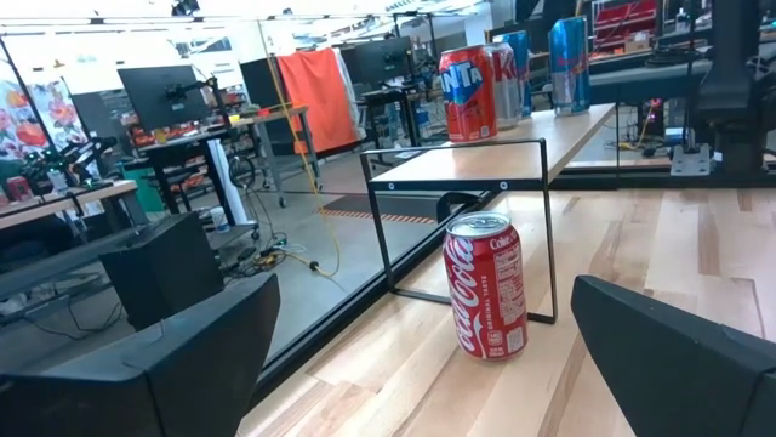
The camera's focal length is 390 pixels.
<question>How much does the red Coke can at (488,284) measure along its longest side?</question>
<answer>13.0 cm.</answer>
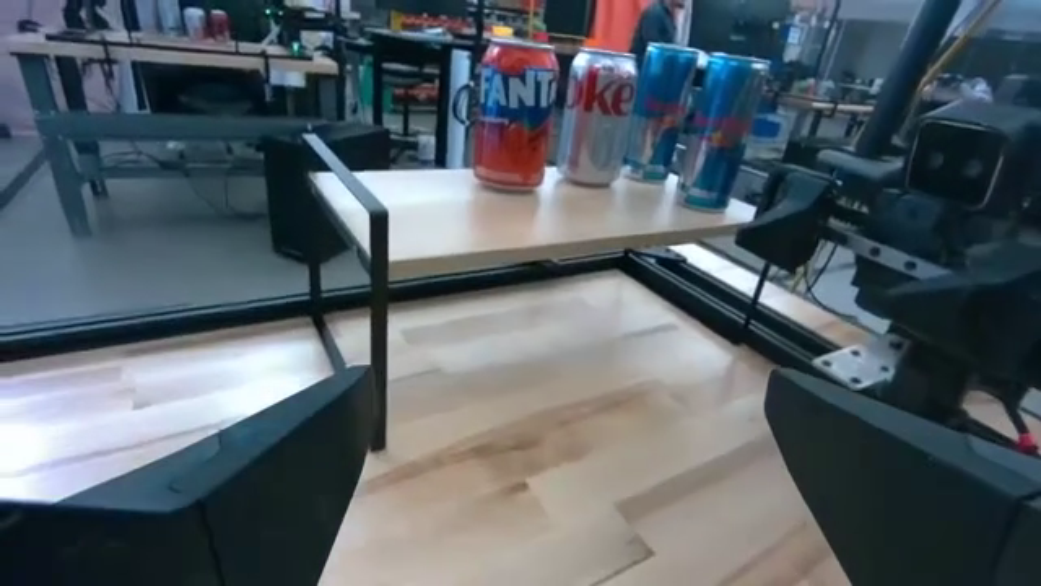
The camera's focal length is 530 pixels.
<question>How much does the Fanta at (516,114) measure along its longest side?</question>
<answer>12.4 cm.</answer>
